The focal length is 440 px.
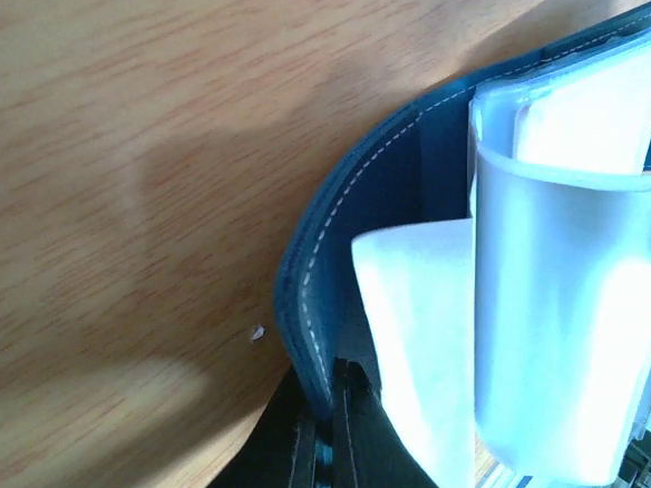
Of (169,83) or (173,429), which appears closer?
(169,83)

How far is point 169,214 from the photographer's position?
66mm

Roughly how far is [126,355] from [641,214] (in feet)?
0.303

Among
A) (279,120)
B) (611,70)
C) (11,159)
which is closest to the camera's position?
(11,159)

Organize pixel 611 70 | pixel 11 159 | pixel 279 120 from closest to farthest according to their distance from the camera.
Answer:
1. pixel 11 159
2. pixel 279 120
3. pixel 611 70

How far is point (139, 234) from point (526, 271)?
7.3 cm

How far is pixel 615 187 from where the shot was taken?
0.077 metres

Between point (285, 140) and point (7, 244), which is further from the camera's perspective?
point (285, 140)

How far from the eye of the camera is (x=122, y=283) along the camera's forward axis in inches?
2.56

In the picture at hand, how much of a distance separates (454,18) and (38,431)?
0.107 m

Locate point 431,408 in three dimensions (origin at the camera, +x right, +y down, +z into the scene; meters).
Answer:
(0.023, 0.035, 0.094)

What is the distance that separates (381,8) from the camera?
0.078m

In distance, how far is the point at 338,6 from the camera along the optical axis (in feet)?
0.234

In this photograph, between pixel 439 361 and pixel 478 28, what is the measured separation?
0.074m

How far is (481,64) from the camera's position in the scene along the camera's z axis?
0.103 metres

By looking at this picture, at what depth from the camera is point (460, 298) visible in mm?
84

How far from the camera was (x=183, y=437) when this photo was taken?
0.085m

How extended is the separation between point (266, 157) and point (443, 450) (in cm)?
7.8

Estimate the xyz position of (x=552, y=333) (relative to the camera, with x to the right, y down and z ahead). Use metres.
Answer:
(0.048, 0.019, 0.093)

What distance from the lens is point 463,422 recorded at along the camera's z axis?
10.0 cm

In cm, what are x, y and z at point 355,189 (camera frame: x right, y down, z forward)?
(0.6, -1.0, 8.2)

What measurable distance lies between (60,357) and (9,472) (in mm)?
19
